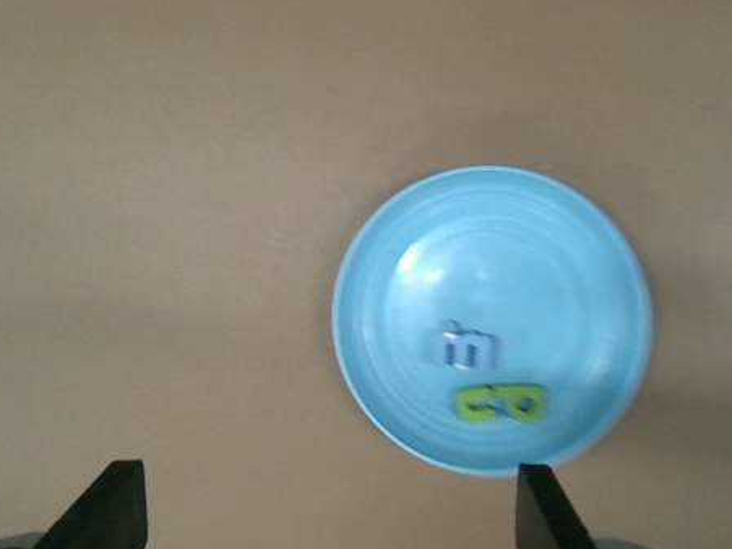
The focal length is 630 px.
the blue plate at (492, 319) horizontal side vs hand = Right
tool tip to the blue plate at (492, 319) along axis = 26.3 cm
